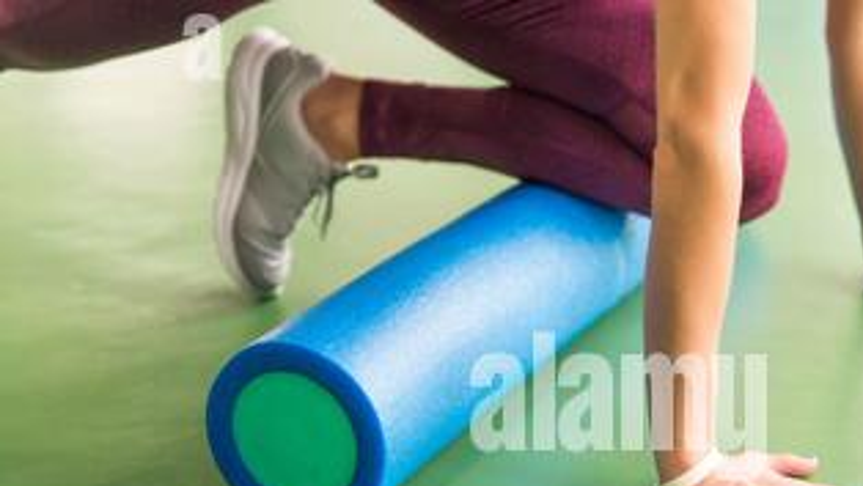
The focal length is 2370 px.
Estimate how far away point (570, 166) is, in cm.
209.5
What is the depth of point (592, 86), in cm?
208.6
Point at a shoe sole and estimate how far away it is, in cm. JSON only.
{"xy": [243, 146], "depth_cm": 215.7}
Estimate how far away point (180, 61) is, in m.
2.747
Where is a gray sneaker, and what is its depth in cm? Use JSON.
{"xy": [270, 163], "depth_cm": 215.9}
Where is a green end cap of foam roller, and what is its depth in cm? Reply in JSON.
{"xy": [295, 437], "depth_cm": 179.9}
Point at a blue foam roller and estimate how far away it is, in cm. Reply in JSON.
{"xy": [410, 355], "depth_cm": 182.0}
